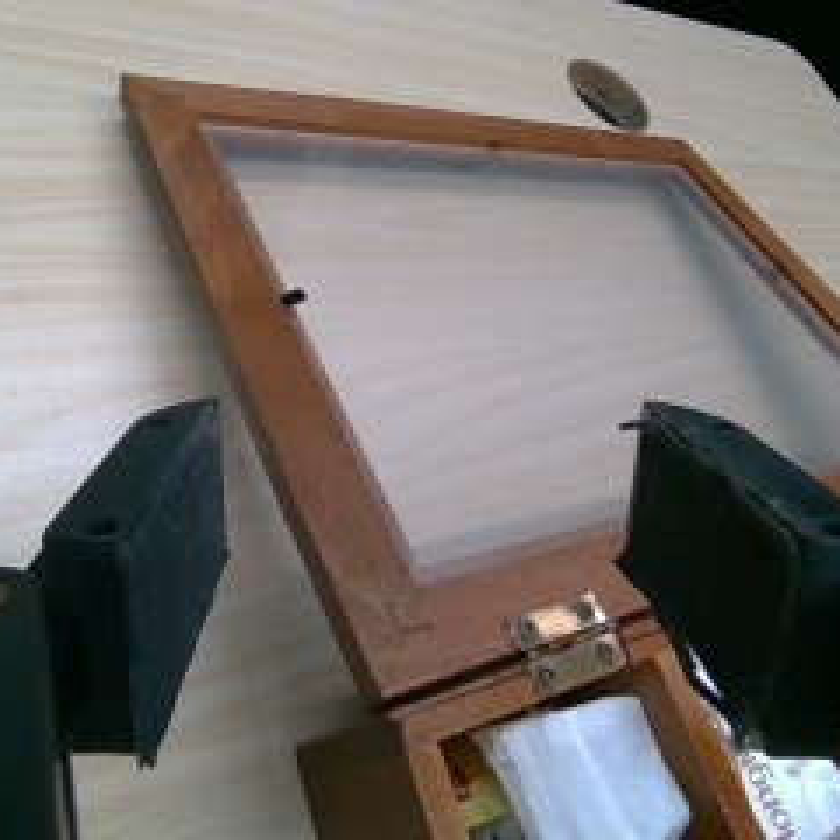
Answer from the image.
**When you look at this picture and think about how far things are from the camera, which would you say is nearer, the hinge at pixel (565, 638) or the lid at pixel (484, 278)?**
Pretty sure it's the hinge.

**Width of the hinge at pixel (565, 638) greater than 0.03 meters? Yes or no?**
no

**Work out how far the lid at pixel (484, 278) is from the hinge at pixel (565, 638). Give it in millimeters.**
Just about 153 millimeters.

